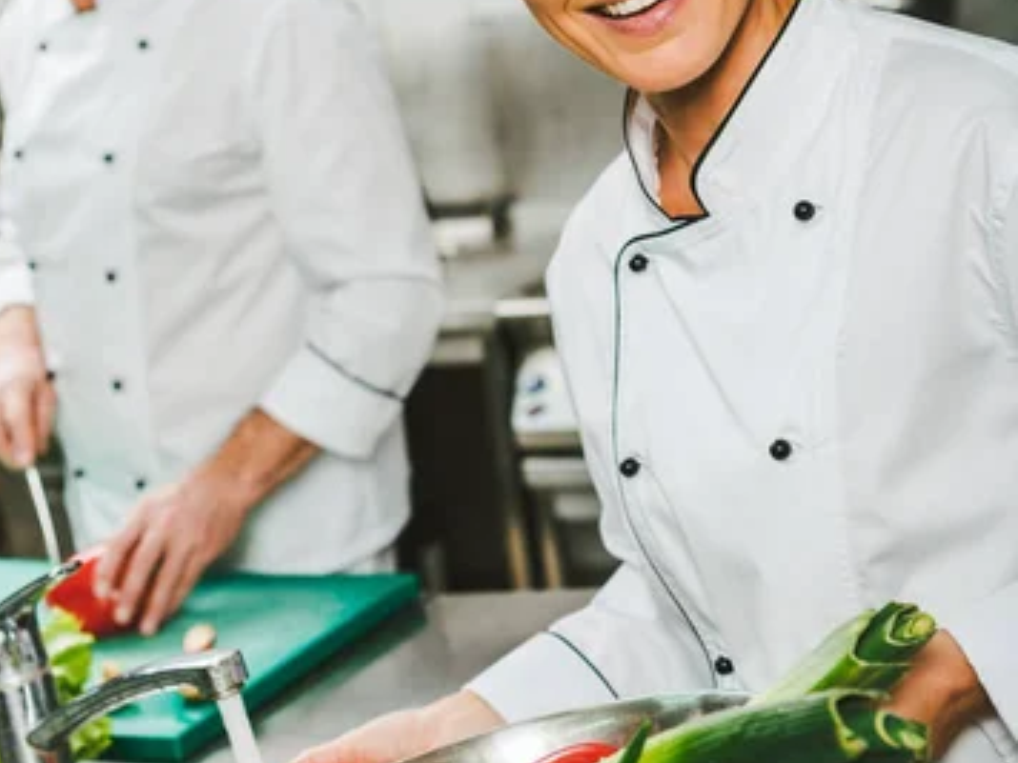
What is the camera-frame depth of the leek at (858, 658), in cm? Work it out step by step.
Edge pixels: (760, 700), (934, 622)
Real size across the line of sight ≈ 10.2 cm
Size in pixels = √((934 - 760)² + (700 - 622)²) = 191 px
Focal length ≈ 1820 px
Distance = focal length · real size / size in pixels = 1820 · 10.2 / 191 = 97.2 cm
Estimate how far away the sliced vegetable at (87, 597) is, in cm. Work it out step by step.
Edge pixels: (77, 559), (102, 638)
Real size across the line of sight ≈ 9.2 cm
Size in pixels = √((102 - 77)² + (638 - 559)²) = 83 px
Distance = focal length · real size / size in pixels = 1820 · 9.2 / 83 = 201.7 cm
